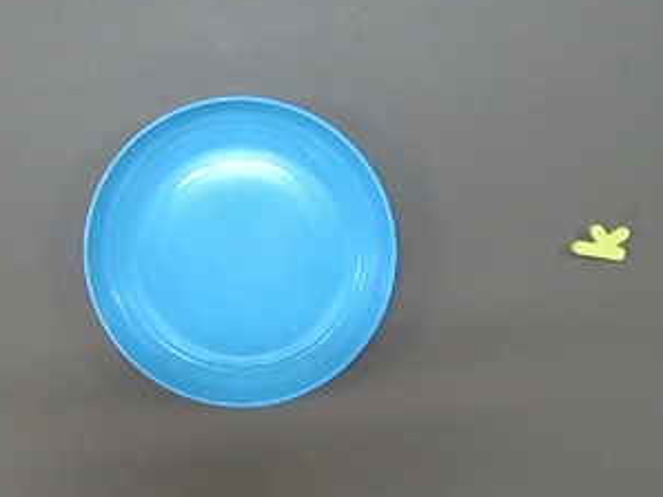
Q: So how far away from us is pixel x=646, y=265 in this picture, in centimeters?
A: 58.7cm.
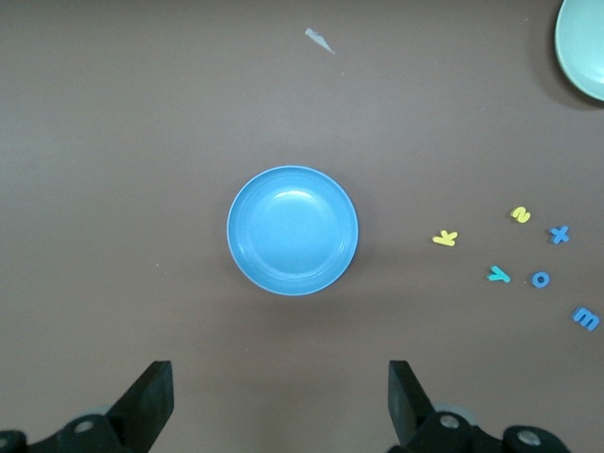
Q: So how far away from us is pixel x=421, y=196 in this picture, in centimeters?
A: 55.8cm.
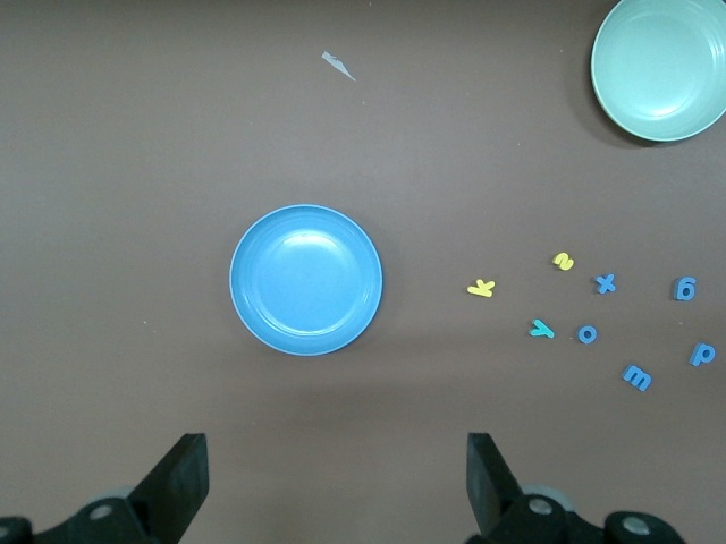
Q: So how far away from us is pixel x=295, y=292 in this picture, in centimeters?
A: 58.6cm.
